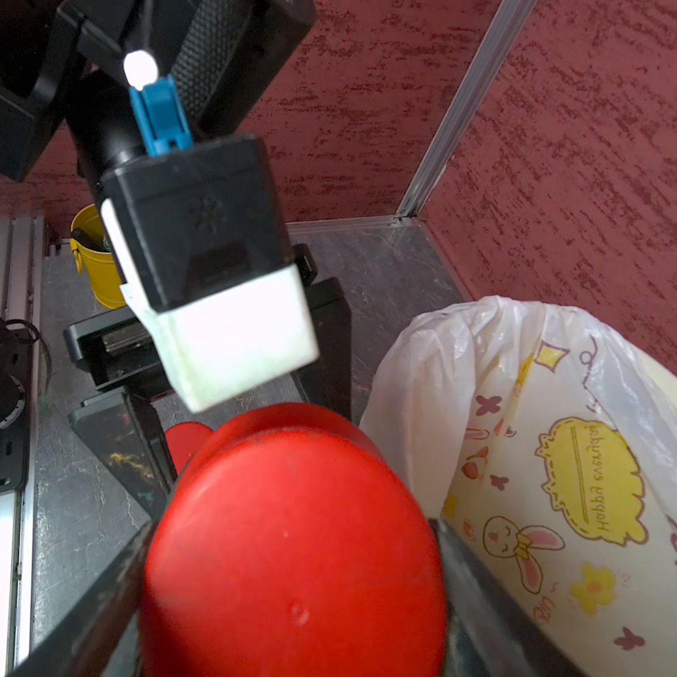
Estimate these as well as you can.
Q1. How far is the white bag near column 526, row 429 from where the fingertips are?
(A) 16cm
(B) 30cm
(C) 99cm
(D) 54cm
A1. B

